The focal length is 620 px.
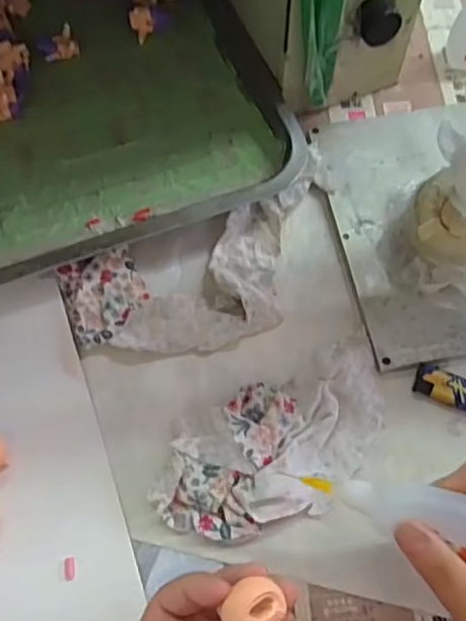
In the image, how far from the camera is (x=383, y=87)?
501 mm

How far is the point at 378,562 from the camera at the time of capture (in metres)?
0.36

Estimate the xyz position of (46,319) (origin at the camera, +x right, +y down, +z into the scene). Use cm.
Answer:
(-12.3, 0.6, 41.7)

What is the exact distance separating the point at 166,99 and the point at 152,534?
31.9 cm

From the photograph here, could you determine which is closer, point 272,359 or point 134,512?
point 134,512

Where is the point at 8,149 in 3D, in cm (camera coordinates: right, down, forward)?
(-16.3, -11.7, 46.3)

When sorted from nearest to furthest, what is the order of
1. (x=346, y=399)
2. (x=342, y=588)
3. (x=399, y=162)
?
(x=342, y=588)
(x=346, y=399)
(x=399, y=162)

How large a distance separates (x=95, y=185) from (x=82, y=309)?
0.309 feet

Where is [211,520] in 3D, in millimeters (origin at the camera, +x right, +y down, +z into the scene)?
(-12, 124, 361)

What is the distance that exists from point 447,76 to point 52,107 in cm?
31.8

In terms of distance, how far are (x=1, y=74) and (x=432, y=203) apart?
0.32m

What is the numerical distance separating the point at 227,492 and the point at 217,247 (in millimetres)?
169

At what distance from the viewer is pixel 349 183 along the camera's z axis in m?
0.46

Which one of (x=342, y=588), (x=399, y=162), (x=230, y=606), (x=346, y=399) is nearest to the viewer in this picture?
(x=230, y=606)

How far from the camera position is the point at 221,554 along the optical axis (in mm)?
357

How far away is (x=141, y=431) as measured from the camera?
389 mm

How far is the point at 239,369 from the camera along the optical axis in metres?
0.41

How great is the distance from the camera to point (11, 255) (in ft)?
1.39

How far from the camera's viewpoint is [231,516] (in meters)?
0.36

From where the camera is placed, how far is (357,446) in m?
0.38

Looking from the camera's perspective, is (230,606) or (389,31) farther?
(389,31)

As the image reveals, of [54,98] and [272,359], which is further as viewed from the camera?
[54,98]

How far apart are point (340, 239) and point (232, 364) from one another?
4.70 inches
